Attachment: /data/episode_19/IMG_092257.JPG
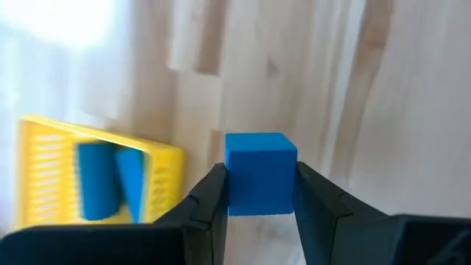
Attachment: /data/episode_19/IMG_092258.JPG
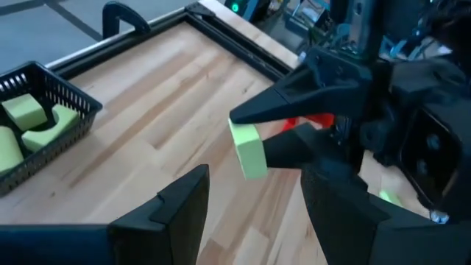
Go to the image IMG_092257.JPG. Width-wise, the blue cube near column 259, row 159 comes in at 27 millimeters.
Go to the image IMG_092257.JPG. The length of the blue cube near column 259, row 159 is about 38 millimeters.
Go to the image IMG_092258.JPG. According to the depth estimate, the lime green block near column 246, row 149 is 141 millimeters from the camera.
